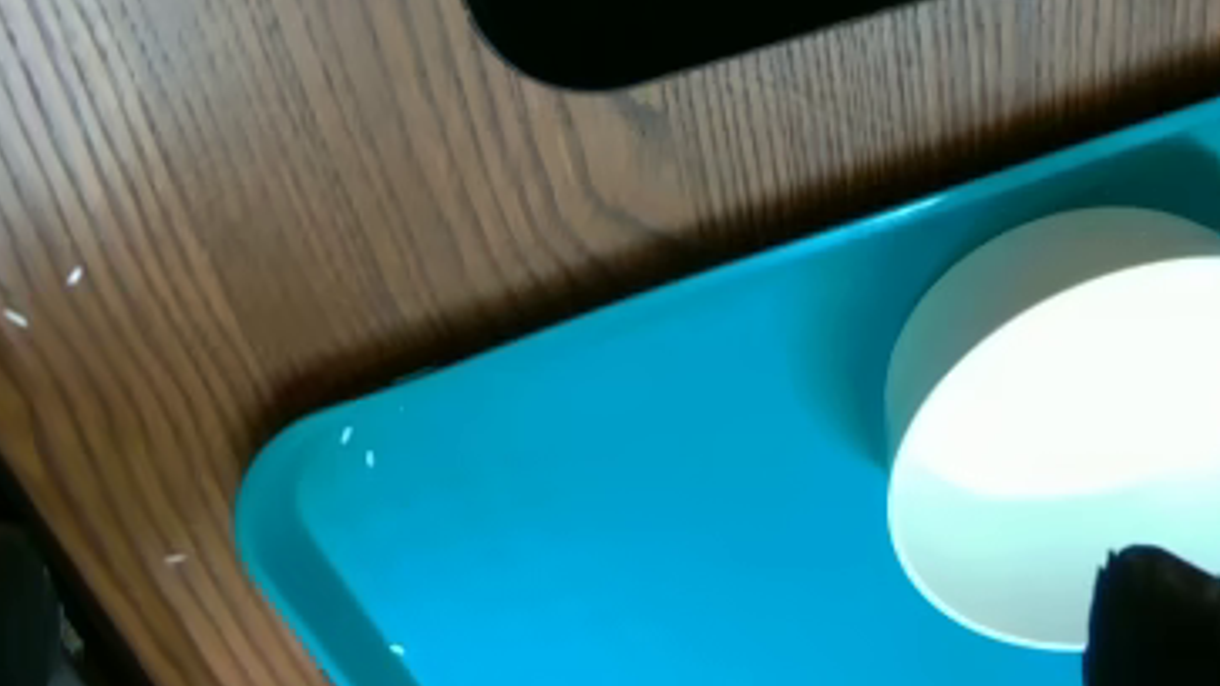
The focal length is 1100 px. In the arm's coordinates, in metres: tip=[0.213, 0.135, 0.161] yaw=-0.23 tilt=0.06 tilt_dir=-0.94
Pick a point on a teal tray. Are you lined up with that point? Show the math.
Teal tray: pixel (566, 553)
Going straight down, the gripper lands at: (542, 25)
Gap right in the picture ≈ 0.007 m
Gap up in the picture ≈ -0.175 m
Picture right, in the arm's axes = (cos(yaw), sin(yaw)) = (cos(-0.23), sin(-0.23)) = (0.974, -0.228)
Picture up, in the arm's axes = (-sin(yaw), cos(yaw)) = (0.228, 0.974)
Move = gap right × picture right + gap up × picture up = 0.007 × (0.974, -0.228) + (-0.175) × (0.228, 0.974) = (-0.033, -0.172) m
Target = tip + move = (0.213, 0.135) + (-0.033, -0.172) = (0.180, -0.037) m
Length of the move = √((-0.033)² + (-0.172)²) = 0.175 m
Lined up (within 0.02 m)? 0.175 ≥ 0.02, so no
